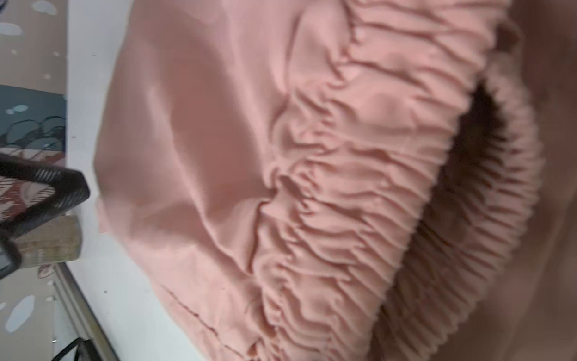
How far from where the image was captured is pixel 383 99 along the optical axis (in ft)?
0.215

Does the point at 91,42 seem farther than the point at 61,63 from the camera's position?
No

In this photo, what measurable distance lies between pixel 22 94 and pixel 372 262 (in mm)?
645

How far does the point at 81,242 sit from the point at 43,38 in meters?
0.297

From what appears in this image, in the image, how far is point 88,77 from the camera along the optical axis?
439 mm

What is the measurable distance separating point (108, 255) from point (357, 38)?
41.8cm

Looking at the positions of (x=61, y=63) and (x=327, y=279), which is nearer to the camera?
(x=327, y=279)

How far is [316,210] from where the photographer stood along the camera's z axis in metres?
0.080

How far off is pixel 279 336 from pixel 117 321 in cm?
38.2

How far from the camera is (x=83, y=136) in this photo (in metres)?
0.461

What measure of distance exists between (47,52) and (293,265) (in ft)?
2.052

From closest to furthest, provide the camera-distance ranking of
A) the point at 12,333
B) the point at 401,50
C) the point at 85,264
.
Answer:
the point at 401,50, the point at 85,264, the point at 12,333

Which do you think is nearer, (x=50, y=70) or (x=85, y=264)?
(x=85, y=264)

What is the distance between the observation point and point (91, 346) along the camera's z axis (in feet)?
1.488

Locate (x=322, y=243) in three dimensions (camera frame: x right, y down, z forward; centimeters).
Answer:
(0.9, 1.5, 7.9)

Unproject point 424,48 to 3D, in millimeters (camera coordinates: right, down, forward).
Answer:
(27, -24, 59)

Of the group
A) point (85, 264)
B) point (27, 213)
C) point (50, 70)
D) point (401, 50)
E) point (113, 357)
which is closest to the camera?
point (401, 50)

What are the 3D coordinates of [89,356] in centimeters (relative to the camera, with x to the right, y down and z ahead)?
(-25.8, 21.9, 44.0)

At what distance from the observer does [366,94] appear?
6.7cm

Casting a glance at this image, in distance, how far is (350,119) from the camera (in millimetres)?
71

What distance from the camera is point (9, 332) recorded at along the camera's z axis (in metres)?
0.612

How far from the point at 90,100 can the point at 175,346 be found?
0.308 m

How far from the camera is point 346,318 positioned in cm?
7.4
